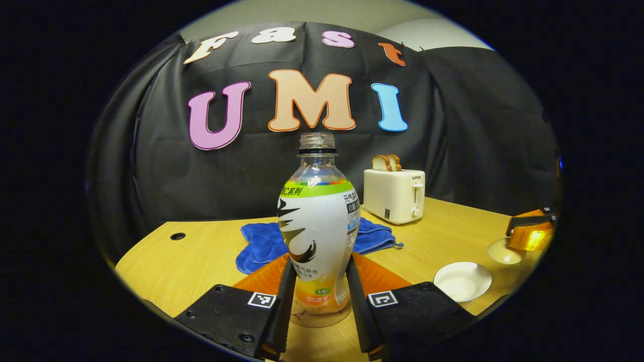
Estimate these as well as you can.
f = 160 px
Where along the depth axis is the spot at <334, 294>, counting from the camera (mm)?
~108 mm
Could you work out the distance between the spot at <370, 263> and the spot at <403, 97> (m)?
~0.899 m
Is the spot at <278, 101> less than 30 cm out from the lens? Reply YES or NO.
NO
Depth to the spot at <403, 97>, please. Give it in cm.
~65.8 cm
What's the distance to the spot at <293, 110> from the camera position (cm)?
~55.3 cm
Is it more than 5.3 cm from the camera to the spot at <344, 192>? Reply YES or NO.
YES
